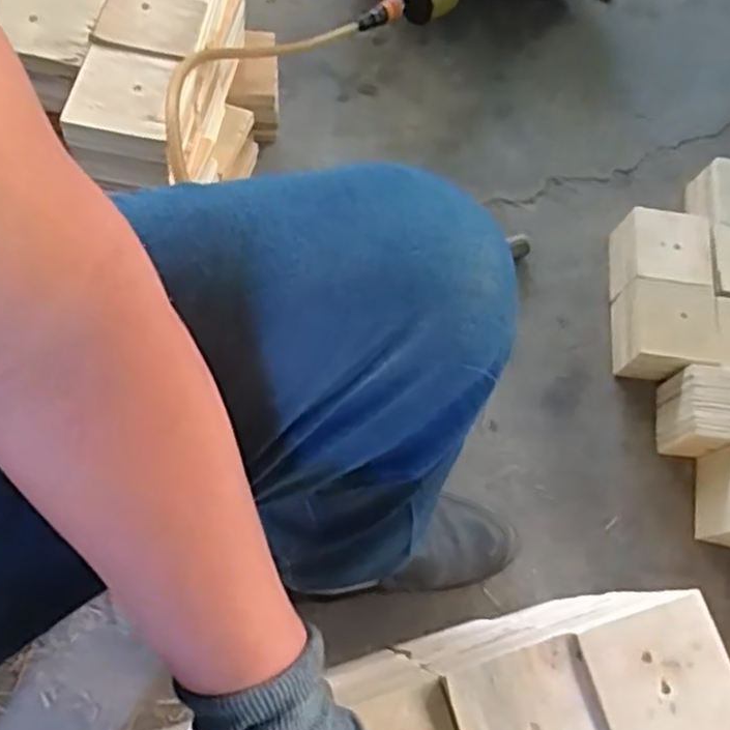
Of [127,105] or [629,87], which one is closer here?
[127,105]

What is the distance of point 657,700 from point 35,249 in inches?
17.93

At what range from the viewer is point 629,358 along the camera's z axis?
872 millimetres

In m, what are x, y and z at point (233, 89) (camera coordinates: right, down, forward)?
(-0.152, -0.318, 0.871)

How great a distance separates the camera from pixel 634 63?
1.115m

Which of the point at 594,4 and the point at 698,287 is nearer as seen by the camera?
the point at 698,287

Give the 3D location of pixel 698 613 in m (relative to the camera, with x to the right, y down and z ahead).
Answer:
(0.221, 0.164, 0.509)

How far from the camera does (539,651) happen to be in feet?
1.628

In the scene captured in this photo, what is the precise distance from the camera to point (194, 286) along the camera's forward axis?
0.364 m

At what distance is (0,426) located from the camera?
306 millimetres

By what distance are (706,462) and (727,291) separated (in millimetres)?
204

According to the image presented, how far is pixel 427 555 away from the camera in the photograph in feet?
2.495

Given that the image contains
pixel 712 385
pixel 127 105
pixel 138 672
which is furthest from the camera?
pixel 712 385

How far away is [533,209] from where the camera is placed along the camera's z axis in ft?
3.311

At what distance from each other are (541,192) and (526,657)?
26.44 inches

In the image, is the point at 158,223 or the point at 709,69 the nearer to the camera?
the point at 158,223

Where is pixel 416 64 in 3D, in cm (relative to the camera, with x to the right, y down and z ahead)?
(7.5, -43.6, 109.5)

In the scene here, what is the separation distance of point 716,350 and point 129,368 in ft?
2.391

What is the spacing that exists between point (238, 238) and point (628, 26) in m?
1.089

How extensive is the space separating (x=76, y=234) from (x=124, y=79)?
0.427 metres

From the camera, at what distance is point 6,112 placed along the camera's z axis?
238 millimetres

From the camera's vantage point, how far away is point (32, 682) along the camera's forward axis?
0.742 metres

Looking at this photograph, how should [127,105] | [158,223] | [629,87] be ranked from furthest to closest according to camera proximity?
[629,87] > [127,105] > [158,223]
